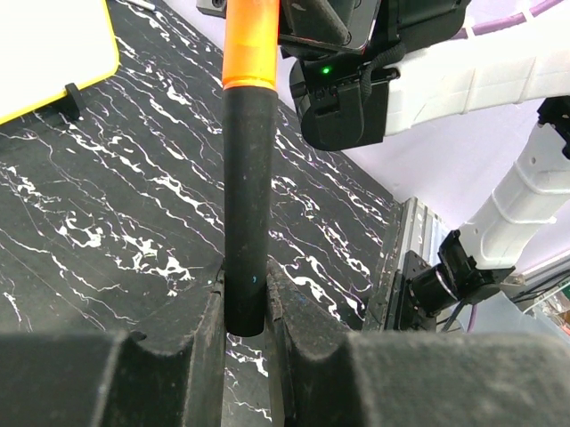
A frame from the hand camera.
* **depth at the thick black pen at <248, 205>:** 12.0 cm
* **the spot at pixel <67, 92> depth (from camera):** 41.4 cm
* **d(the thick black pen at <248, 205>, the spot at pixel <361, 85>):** 17.9 cm
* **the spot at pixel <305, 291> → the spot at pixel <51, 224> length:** 30.1 cm
